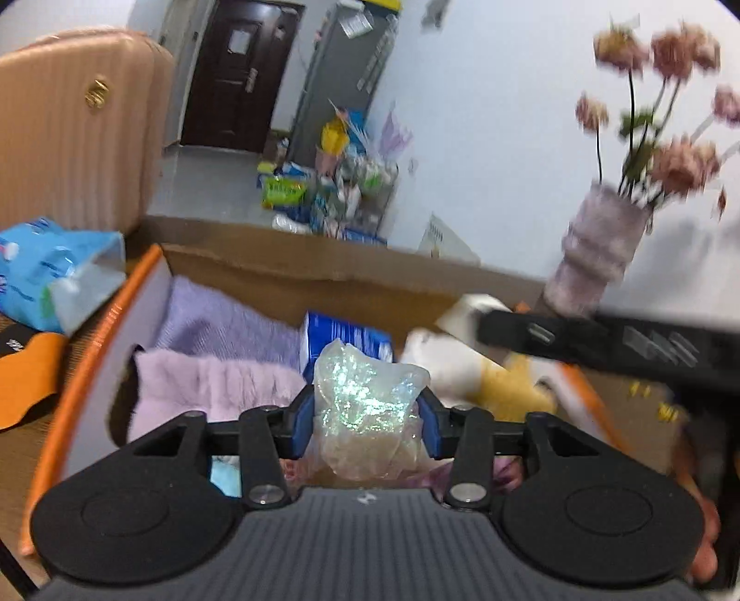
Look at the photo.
### Is the camera more than 500 millimetres away from the surface at x=120, y=225? Reply YES or NO.
NO

### Depth to the surface at x=348, y=211, please. In millimetres, please. A rough figure will do. Say it as you would aloud.
one thousand nine hundred eighty millimetres

### depth of the surface at x=342, y=193
In millimetres, please. A rough figure will do. Say it as you would aloud.
two thousand thirty-six millimetres

### Which has the larger depth value, the surface at x=376, y=441 or the surface at x=589, y=250?
the surface at x=589, y=250

### Give me the depth of the surface at x=447, y=128. In millimetres, please. A rough figure will do. Say it as you would aloud.
one thousand four hundred twenty-six millimetres

### Are the camera and the surface at x=132, y=186 separated by more than 200 millimetres? Reply YES or NO.
YES

### Distance, the surface at x=120, y=225 to the surface at x=348, y=211, in millimetres? A rough figure will do. Say it as you would aloud.
one thousand seven hundred sixty-nine millimetres

